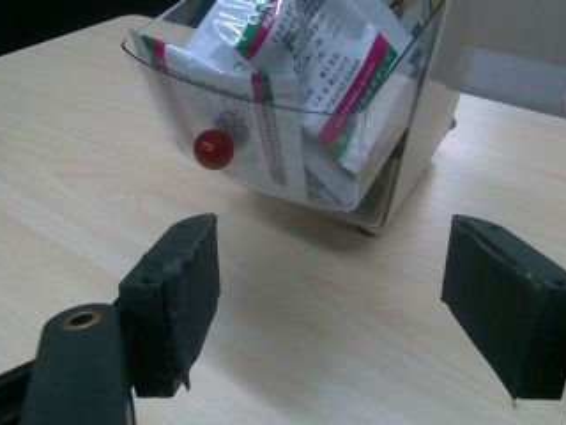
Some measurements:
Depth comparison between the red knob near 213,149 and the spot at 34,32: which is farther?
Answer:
The spot at 34,32.
